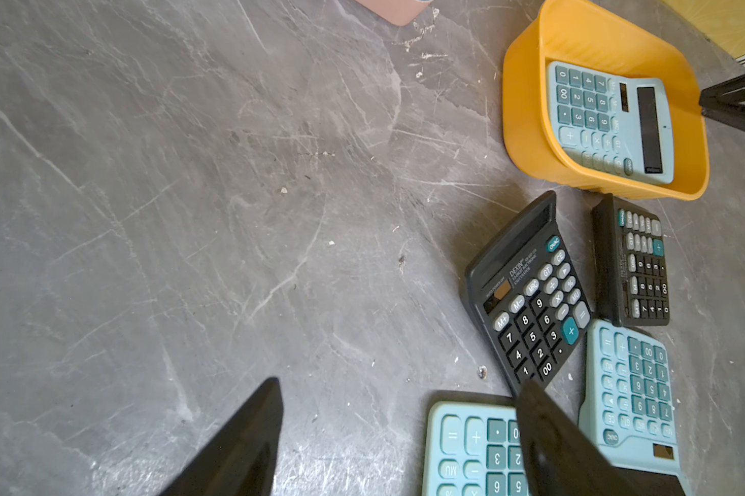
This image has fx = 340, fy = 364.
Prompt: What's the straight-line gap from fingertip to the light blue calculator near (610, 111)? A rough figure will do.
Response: ~0.40 metres

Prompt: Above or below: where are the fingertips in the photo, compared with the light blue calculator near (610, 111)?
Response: below

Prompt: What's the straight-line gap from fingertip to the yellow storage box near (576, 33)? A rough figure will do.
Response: ~0.39 metres

